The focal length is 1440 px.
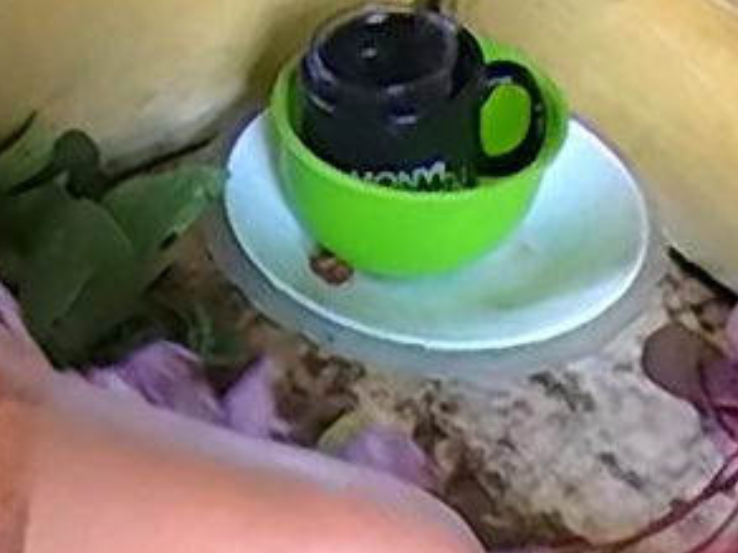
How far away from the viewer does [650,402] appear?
2.297 feet

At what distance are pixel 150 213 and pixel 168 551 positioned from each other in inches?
15.18

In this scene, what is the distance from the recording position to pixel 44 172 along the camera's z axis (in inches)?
27.34

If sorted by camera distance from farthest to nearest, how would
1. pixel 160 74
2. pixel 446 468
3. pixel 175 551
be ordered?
pixel 160 74
pixel 446 468
pixel 175 551

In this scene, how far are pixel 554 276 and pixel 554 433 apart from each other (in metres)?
0.08

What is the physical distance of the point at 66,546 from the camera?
11.80 inches

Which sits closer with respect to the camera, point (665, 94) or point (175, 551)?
point (175, 551)

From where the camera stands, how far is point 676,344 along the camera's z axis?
733 mm

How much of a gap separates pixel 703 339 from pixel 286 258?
204 millimetres

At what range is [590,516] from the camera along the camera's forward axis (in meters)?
0.65

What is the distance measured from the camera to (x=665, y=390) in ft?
2.31

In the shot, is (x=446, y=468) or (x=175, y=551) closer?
(x=175, y=551)

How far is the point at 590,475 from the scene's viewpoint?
66.7 cm

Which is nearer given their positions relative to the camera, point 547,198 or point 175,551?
point 175,551

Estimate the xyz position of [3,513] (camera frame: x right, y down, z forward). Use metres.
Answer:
(-0.075, 0.049, 0.290)

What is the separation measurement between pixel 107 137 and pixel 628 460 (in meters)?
0.30

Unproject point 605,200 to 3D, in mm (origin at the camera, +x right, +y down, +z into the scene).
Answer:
(107, -34, 699)

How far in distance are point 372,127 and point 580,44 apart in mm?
160

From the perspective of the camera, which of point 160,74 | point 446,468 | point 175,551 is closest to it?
point 175,551

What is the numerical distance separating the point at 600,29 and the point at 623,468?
0.23 m

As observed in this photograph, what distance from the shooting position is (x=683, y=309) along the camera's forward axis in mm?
753

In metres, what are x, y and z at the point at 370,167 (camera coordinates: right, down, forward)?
(0.000, -0.050, 0.682)

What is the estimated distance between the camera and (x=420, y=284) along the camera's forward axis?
71.5cm
